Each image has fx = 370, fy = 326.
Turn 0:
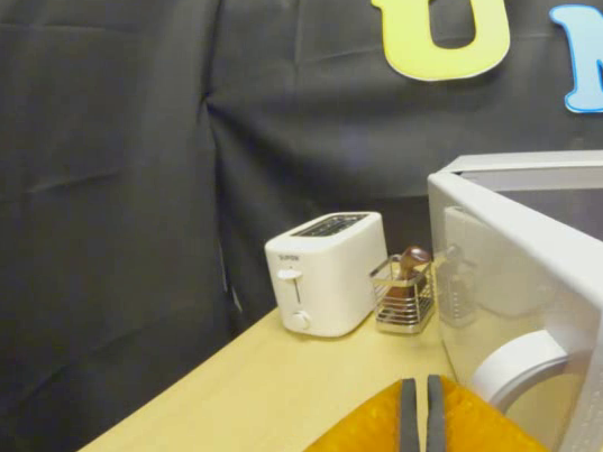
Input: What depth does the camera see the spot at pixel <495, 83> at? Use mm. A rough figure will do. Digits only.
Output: 645
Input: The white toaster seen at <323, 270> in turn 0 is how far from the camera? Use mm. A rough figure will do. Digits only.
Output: 529
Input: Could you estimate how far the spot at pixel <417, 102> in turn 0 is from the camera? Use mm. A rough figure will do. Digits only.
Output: 732
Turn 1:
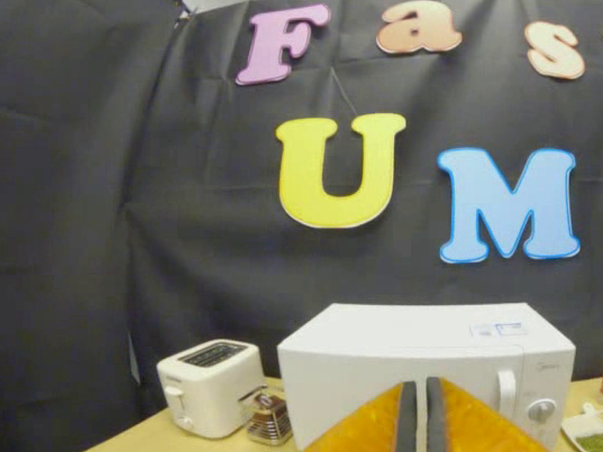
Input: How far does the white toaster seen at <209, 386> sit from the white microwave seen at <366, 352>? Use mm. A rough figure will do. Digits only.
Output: 337
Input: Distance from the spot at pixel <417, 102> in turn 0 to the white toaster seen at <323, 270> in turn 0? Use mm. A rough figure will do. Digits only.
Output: 491
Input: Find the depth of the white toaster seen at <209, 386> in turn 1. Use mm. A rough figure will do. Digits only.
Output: 603
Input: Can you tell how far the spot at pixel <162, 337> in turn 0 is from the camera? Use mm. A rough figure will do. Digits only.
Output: 820
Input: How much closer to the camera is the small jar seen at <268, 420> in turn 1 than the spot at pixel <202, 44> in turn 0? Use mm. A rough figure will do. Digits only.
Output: 331
